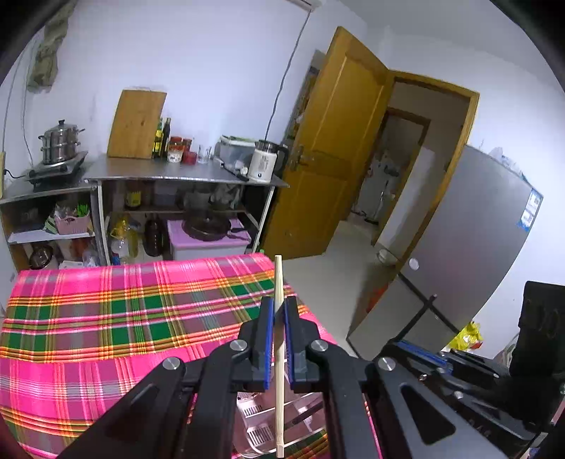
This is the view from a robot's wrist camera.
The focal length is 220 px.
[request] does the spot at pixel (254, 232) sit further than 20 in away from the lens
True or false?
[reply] true
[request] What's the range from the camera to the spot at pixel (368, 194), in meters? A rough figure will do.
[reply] 3.57 m
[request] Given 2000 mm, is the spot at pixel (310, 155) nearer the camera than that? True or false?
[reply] true
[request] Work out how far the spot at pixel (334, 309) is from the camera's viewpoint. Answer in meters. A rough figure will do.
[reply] 1.62 m
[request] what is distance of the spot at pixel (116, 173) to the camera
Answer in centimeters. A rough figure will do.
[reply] 80 cm
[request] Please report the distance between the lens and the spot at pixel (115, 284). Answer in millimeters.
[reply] 377 mm
